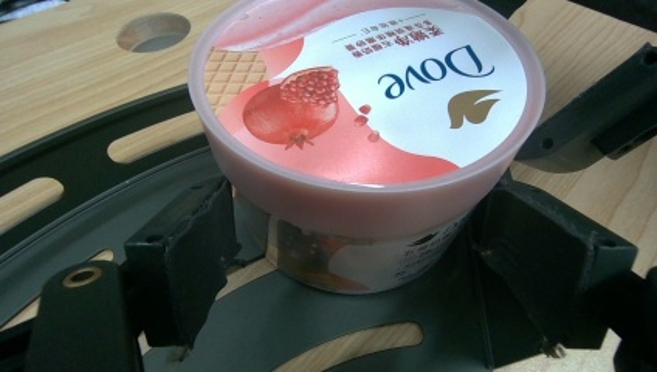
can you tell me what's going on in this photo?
a pink dove tub with a pomegranate on its lid sits between black gripper parts, with a light wooden surface underneath.
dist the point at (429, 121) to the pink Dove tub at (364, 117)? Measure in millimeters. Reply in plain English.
roughly 13 mm
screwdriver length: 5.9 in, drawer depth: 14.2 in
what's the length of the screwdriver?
5.9 in
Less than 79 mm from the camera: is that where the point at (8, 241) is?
no
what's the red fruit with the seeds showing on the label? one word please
pomegranate
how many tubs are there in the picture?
just one
